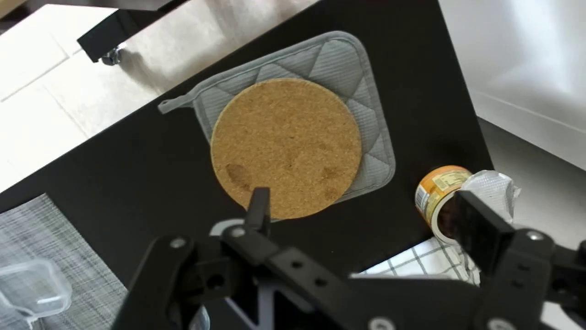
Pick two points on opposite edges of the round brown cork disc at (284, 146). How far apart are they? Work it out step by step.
True size ≈ 18.0 cm
Edge pixels: (216, 123), (356, 172)
Apparent size = √((356 − 216)² + (172 − 123)²) = 148 px
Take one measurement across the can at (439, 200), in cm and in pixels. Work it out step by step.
True size ≈ 8.9 cm
Edge pixels: (432, 232), (447, 165)
Apparent size = √((447 − 432)² + (232 − 165)²) = 69 px
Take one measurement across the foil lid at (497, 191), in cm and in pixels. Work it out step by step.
True size ≈ 6.2 cm
Edge pixels: (472, 174), (514, 203)
Apparent size = √((514 − 472)² + (203 − 174)²) = 51 px
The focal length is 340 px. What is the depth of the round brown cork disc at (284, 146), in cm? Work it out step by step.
Distance = focal length × true size ÷ apparent size = 340 × 18.0 ÷ 148 = 41.4 cm
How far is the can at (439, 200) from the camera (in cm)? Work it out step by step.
Distance = focal length × true size ÷ apparent size = 340 × 8.9 ÷ 69 = 43.9 cm
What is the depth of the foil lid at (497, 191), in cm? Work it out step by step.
Distance = focal length × true size ÷ apparent size = 340 × 6.2 ÷ 51 = 41.3 cm
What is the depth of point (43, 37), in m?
1.06
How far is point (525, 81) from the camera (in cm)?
51.1
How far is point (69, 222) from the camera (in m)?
0.46
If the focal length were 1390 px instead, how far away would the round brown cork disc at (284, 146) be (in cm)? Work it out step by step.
Distance = focal length × true size ÷ apparent size = 1390 × 18.0 ÷ 148 = 169.1 cm
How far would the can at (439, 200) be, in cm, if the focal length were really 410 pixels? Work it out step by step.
Distance = focal length × true size ÷ apparent size = 410 × 8.9 ÷ 69 = 52.9 cm
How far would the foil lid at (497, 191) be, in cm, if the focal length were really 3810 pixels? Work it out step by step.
Distance = focal length × true size ÷ apparent size = 3810 × 6.2 ÷ 51 = 463.2 cm
